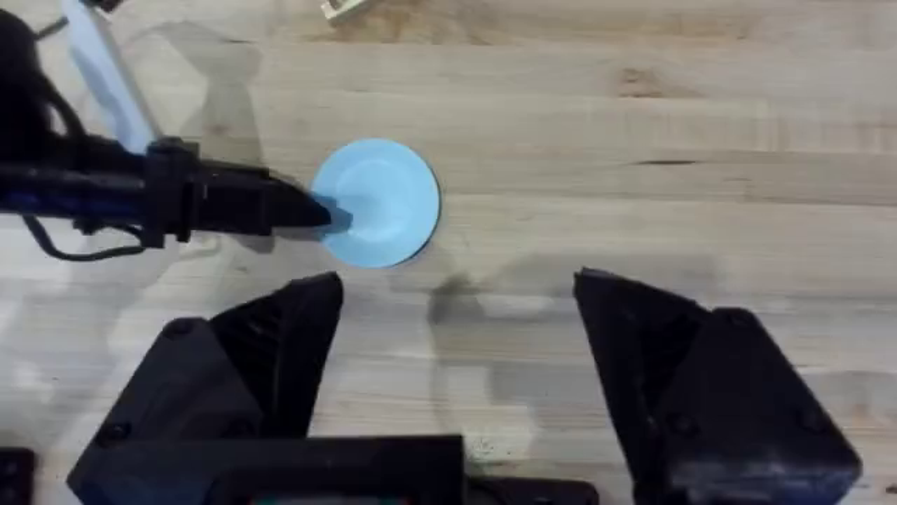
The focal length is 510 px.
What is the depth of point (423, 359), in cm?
44.7
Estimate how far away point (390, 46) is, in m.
0.467
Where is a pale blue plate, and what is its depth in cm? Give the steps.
Location: (381, 198)
Endpoints: (344, 262), (403, 144)
Apparent size = √((403 - 344)² + (262 - 144)²) = 132 px
Actual size ≈ 11.6 cm
Distance from the camera = focal length × actual size / apparent size = 510 × 11.6 / 132 = 44.8 cm
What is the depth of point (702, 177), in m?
0.446
